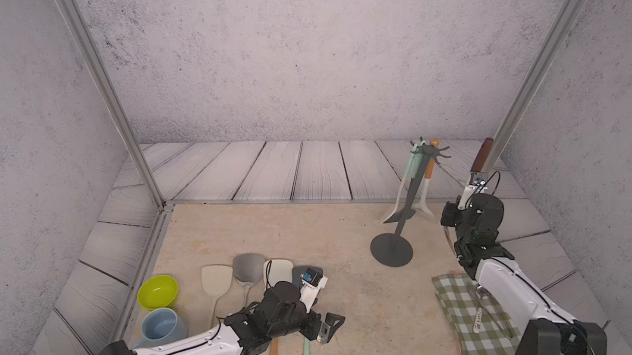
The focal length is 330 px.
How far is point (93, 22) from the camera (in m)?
0.809
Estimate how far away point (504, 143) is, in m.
1.050
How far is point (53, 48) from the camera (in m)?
0.738
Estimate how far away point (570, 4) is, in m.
0.769
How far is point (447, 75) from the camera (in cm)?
92.1
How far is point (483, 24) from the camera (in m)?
0.819
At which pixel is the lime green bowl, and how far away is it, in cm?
(158, 291), 97.8 cm
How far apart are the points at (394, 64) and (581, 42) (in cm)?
42.4
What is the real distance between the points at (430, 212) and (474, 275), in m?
0.371
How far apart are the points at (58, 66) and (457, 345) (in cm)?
120.5
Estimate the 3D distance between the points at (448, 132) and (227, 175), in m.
0.759
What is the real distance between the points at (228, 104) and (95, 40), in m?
0.362
